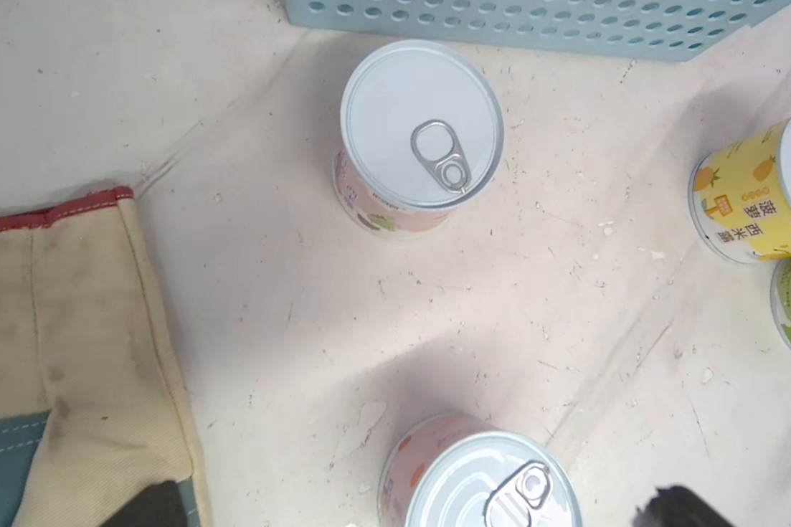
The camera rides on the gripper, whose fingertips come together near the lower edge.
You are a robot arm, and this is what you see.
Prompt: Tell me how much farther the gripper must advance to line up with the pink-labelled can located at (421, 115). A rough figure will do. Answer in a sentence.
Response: Counting only the direction the gripper points, the pink-labelled can located at (421, 115) is ahead of the jaw tips by 16 centimetres.

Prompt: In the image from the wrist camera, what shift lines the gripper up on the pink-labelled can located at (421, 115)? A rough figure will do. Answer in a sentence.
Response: Along its own axes, the gripper should go toward the pink-labelled can located at (421, 115) by 0 centimetres left and 4 centimetres up.

